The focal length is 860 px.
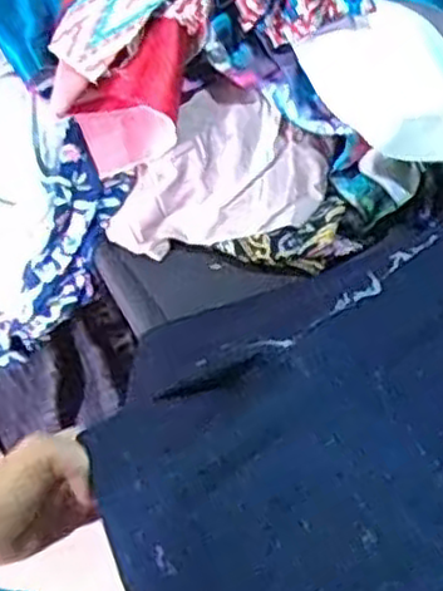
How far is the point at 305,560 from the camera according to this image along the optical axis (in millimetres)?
479

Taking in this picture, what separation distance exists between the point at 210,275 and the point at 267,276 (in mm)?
48

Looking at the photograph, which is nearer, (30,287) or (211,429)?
(211,429)

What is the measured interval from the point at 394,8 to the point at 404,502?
1.286ft

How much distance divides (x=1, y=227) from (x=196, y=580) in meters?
0.33

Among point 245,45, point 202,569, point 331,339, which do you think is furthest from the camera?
point 245,45

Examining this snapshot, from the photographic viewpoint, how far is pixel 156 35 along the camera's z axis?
2.064 ft

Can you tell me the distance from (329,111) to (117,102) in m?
0.17

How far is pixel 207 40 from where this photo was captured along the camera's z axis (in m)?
0.66

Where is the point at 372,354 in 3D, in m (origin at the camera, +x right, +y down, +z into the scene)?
(0.094, 0.036, 0.540)

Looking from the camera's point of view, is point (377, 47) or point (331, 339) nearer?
point (331, 339)

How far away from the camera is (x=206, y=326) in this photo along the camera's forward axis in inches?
24.23

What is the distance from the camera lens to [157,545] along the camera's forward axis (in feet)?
1.63

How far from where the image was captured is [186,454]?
51.4 cm

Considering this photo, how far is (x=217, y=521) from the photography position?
49.5 cm

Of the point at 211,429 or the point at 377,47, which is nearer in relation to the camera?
the point at 211,429

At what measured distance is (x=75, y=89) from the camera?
635mm

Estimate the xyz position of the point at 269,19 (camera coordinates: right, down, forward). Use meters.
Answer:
(0.037, -0.219, 0.663)

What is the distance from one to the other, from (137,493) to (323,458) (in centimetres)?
10.6

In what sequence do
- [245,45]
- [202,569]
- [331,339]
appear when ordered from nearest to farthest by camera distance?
[202,569], [331,339], [245,45]

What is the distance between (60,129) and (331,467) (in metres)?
0.33

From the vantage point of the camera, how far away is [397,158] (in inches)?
26.35

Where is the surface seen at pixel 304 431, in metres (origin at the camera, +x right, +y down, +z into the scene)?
(0.049, 0.078, 0.512)
